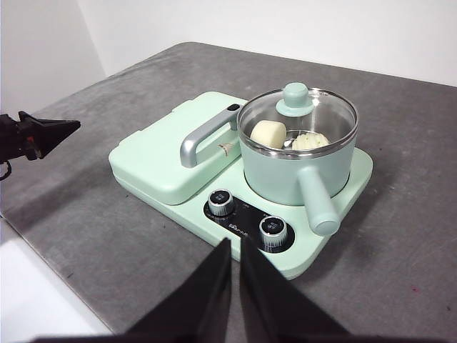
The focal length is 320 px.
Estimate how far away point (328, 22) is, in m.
0.81
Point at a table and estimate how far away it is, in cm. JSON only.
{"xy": [399, 236], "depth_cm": 43.6}
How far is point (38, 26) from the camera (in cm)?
135.7
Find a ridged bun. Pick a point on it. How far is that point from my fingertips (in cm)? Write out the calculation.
Where the fingertips would meet: at (236, 247), depth ≈ 12.3 cm
Ridged bun: at (310, 141), depth ≈ 42.5 cm
Ahead = object depth - fingertip depth = 42.5 - 12.3 = 30.2 cm
Right of the fingertips ≈ 10.0 cm
Down from the fingertips ≈ -6.8 cm
Distance = sqrt(ahead^2 + right^2 + down^2) = sqrt(30.2^2 + 10.0^2 + (-6.8)^2) = 32.5 cm
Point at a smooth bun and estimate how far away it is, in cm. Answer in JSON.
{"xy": [267, 134], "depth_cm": 44.4}
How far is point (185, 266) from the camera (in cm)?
44.0
